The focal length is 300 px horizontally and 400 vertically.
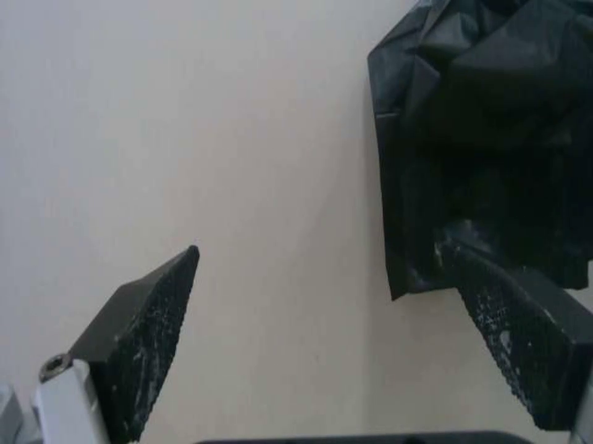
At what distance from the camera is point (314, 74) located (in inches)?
16.66

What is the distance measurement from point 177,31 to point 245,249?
0.815 feet

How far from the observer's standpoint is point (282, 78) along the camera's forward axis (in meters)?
0.42

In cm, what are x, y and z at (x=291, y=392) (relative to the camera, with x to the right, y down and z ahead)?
(-0.7, 20.5, 49.3)

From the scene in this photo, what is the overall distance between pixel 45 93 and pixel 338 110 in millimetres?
413

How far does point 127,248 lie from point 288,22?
342mm

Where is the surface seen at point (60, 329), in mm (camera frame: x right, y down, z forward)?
(-364, 121, 462)

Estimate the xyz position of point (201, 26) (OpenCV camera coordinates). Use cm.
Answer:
(-13.0, -20.6, 41.4)

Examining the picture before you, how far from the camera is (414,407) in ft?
1.64

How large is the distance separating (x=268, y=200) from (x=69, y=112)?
0.974ft

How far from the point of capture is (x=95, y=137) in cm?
43.1

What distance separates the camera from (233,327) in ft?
1.57

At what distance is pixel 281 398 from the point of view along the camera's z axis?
494 mm

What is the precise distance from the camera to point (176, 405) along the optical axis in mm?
496

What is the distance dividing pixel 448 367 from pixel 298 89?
1.352ft

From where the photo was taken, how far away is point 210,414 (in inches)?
19.68

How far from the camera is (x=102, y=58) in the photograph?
1.368 ft

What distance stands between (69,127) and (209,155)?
20.0cm
